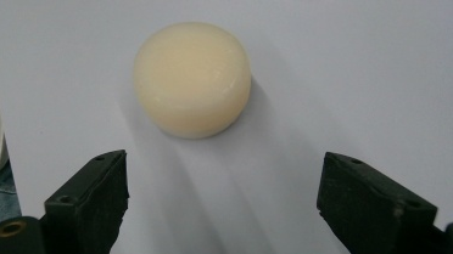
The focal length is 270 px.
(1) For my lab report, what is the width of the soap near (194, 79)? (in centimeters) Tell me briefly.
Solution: About 6.3 centimetres across.
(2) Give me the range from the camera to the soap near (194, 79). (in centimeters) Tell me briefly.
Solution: That's 13.7 centimetres.
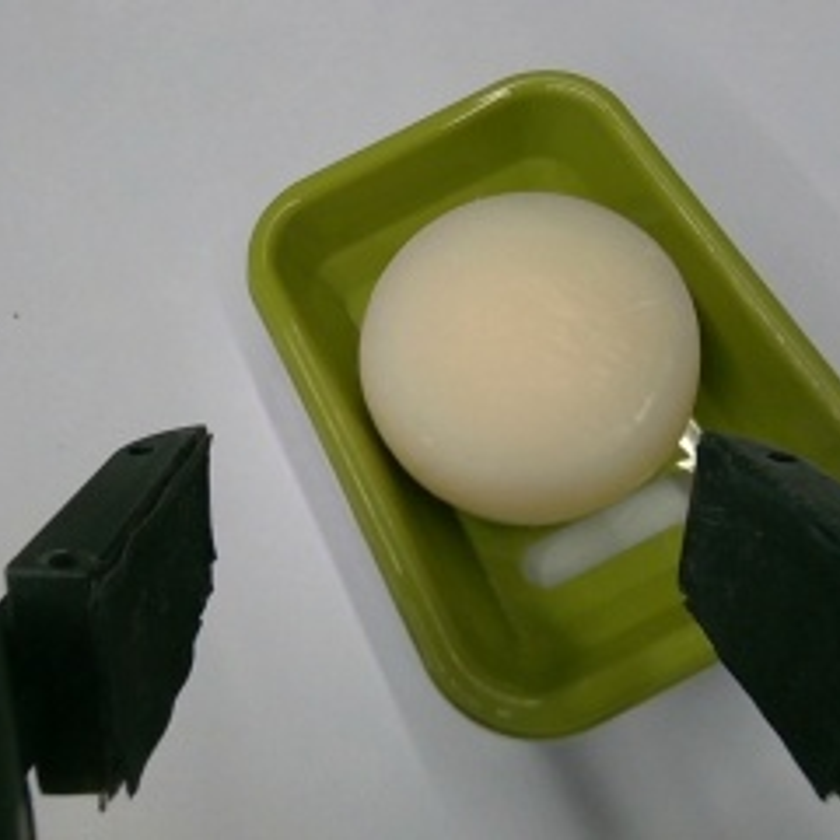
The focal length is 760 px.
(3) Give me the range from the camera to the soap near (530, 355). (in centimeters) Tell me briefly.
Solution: That's 14.4 centimetres.
